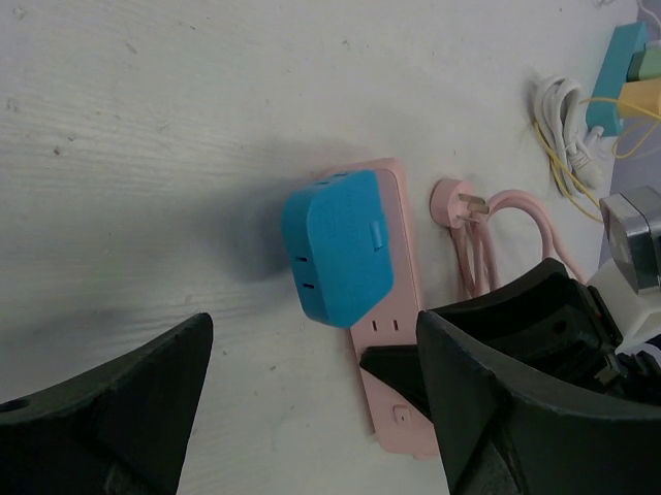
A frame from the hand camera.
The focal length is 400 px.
A list sorted from nearest to farthest from the camera puts the blue adapter before the plug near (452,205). Is that order correct or wrong?
Answer: correct
In the camera image, with column numbers increasing rightward, does the plug have a larger or smaller column number than the gripper?
Answer: larger
Would a left-to-right scan of this photo reach the blue adapter before the plug?
Answer: yes
If the blue adapter and the plug swapped places, would the blue adapter end up closer to the camera than it is now?
Answer: no
